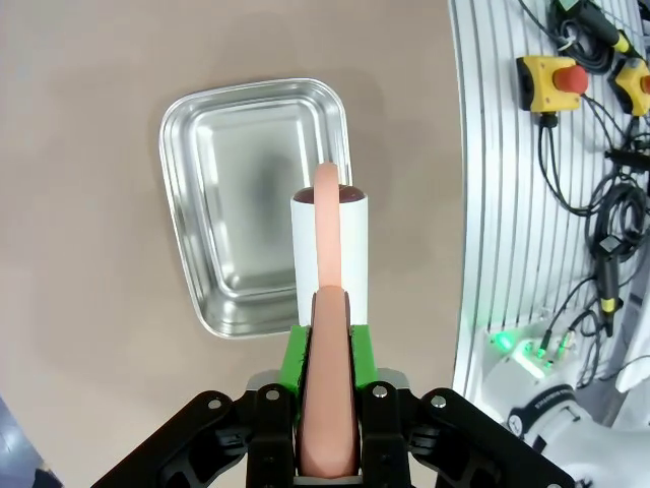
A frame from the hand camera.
<question>Tell me which of the spot at pixel (351,239) and the spot at pixel (236,195) is more distant from the lens.</question>
<answer>the spot at pixel (236,195)</answer>
<question>Out of the spot at pixel (557,360) and the spot at pixel (91,172), which is closer in?</question>
<answer>the spot at pixel (91,172)</answer>
<question>What distance separates the spot at pixel (257,72) from the camera? Give it in inches.</question>
<answer>about 10.6 inches</answer>
<question>Which one's nearer, the spot at pixel (298,364) or the spot at pixel (440,265)?</question>
<answer>the spot at pixel (298,364)</answer>
<question>How far apart, point to point, are the spot at pixel (91,172) and the spot at pixel (351,239)? Give it in inches.</question>
<answer>about 9.4 inches</answer>
